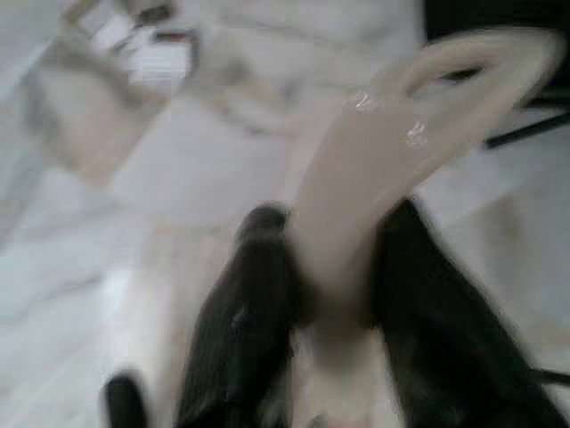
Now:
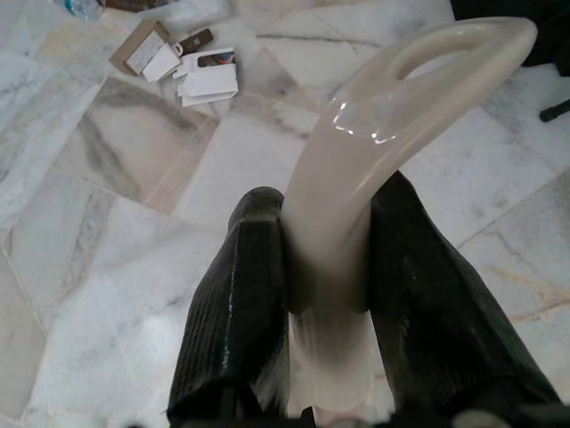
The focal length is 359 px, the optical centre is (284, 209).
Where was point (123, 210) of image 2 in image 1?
[56, 179]
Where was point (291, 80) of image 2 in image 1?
[247, 69]
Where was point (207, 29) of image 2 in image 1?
[169, 2]
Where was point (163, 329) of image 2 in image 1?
[79, 304]
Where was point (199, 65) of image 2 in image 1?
[154, 40]
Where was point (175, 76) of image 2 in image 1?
[126, 48]
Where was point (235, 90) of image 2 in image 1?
[188, 71]
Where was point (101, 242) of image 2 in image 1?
[29, 209]
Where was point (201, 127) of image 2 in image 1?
[147, 105]
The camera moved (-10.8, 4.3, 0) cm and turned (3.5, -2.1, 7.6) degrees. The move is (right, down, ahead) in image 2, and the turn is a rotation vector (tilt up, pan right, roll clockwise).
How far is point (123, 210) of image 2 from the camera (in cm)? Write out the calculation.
Match in image 1: (56, 179)
Lens distortion: small
With the camera's turn undone = (56, 179) rotated by (-3.5, 2.1, -7.6) degrees = (74, 230)
Shift in x = 74 − 123 = -49 px
Pixels from centre = 74 − 284 = -210 px
Depth = (focal length × move right − pixels from centre × move ahead) ÷ shift = (359 × (-10.8) − (-210) × 0) ÷ (-49) = (-3877.2 − 0) ÷ (-49) = -3877.2 ÷ (-49) = 79.1 cm
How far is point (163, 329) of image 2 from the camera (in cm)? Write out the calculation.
Match in image 1: (79, 304)
Lens distortion: small
With the camera's turn undone = (79, 304) rotated by (-3.5, 2.1, -7.6) degrees = (108, 351)
Shift in x = 108 − 163 = -55 px
Pixels from centre = 108 − 284 = -176 px
Depth = (focal length × move right − pixels from centre × move ahead) ÷ shift = (359 × (-10.8) − (-176) × 0) ÷ (-55) = (-3877.2 − 0) ÷ (-55) = -3877.2 ÷ (-55) = 70.5 cm
